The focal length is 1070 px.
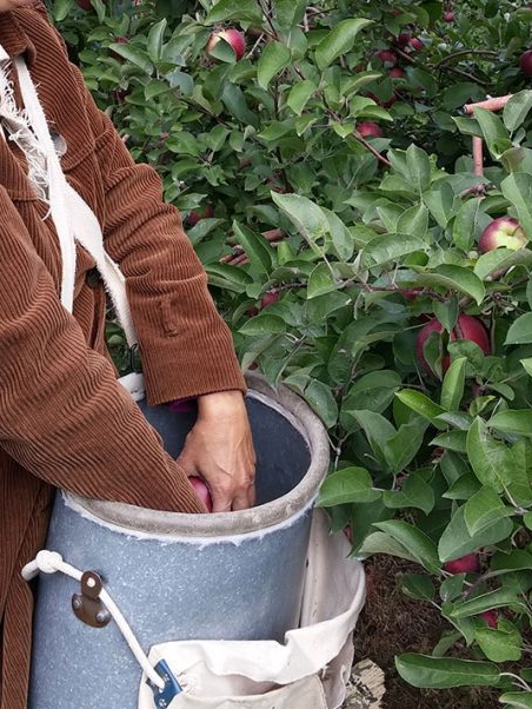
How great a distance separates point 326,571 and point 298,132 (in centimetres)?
55

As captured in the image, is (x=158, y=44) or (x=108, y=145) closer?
(x=108, y=145)

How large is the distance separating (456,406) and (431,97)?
4.40ft

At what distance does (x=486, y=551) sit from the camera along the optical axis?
1.18 metres

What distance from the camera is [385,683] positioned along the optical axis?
214cm

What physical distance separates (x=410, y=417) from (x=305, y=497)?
0.13m

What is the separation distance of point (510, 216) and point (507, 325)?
143mm

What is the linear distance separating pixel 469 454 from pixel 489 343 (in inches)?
10.7

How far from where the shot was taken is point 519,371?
1.06m

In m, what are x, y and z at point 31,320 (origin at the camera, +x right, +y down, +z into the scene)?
(-0.20, -0.03, 0.90)

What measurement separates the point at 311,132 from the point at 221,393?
0.45m

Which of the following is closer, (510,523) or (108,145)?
(510,523)

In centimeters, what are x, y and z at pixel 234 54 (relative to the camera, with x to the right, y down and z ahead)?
(-5, -44, 154)

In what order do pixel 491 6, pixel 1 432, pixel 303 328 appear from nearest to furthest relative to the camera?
1. pixel 1 432
2. pixel 303 328
3. pixel 491 6

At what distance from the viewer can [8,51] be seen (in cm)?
114

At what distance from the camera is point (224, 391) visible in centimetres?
125

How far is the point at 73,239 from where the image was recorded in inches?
45.3

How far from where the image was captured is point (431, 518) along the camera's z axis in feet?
3.70

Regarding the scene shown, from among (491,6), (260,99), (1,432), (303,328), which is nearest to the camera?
(1,432)

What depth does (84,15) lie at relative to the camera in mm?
2108

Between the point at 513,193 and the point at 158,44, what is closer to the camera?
the point at 513,193

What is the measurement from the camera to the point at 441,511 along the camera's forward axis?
1122mm

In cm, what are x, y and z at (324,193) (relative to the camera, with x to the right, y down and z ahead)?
(9, -24, 156)
